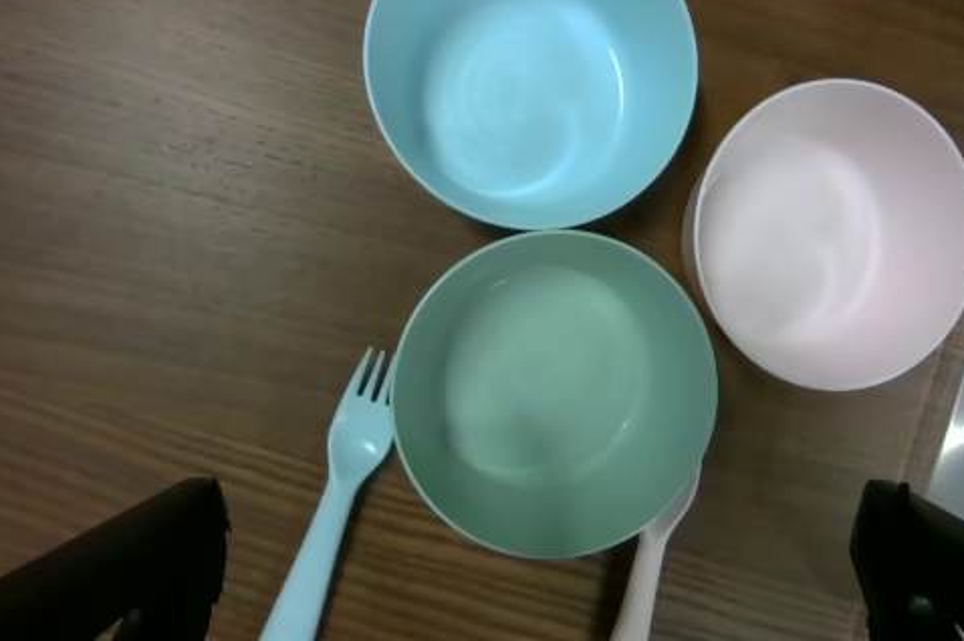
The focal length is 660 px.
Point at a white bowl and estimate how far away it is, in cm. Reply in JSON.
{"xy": [831, 236], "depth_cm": 29.5}
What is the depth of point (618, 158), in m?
0.271
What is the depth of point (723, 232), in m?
0.289
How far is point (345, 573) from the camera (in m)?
0.271
